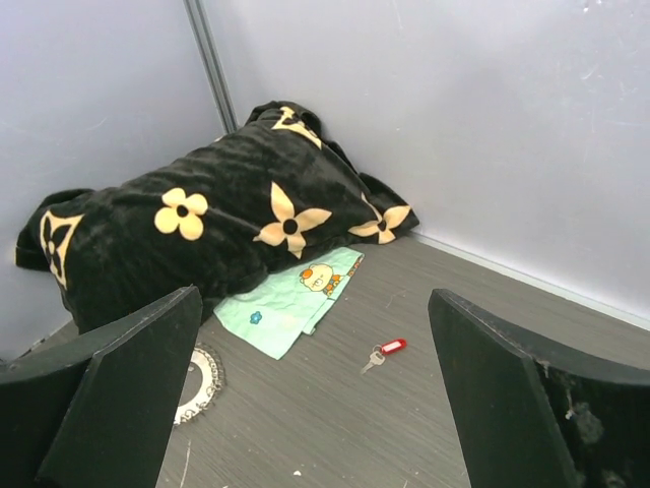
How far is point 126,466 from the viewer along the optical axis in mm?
94

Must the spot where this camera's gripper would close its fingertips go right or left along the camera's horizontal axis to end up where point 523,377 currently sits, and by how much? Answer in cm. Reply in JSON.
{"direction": "right", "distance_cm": 4.4}

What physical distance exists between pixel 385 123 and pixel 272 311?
0.43m

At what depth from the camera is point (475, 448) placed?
0.11m

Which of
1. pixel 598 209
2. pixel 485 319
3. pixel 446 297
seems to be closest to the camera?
pixel 485 319

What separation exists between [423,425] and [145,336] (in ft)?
1.94

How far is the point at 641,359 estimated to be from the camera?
2.059 ft

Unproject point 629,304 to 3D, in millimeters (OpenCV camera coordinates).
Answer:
(534, 96, 680)

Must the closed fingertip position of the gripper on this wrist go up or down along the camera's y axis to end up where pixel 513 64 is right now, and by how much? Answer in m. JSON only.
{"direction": "up", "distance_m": 0.283}

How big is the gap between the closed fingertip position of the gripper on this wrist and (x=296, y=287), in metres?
0.67

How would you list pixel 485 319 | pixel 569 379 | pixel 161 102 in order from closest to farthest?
pixel 569 379 → pixel 485 319 → pixel 161 102

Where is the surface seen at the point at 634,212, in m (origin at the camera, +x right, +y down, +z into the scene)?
(0.471, -0.053, 0.591)

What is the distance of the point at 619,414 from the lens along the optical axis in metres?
0.06

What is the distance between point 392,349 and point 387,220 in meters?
0.30

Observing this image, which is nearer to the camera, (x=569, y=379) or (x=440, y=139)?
(x=569, y=379)

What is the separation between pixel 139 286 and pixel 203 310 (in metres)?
0.14

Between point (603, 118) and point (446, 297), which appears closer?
point (446, 297)

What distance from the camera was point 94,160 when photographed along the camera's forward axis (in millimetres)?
831

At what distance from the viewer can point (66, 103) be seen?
0.75 m

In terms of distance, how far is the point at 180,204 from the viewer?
720 millimetres

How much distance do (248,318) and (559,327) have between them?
56.1 centimetres

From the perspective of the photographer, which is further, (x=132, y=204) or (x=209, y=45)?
(x=209, y=45)

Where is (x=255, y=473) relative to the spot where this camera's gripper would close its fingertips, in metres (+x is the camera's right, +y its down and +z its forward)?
(-0.093, 0.314, 0.437)

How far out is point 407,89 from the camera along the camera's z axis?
2.295 ft

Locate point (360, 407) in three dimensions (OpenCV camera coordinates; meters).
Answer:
(0.065, 0.253, 0.634)

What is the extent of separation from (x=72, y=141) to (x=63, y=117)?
4.8 centimetres

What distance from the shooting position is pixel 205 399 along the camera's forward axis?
67.7cm
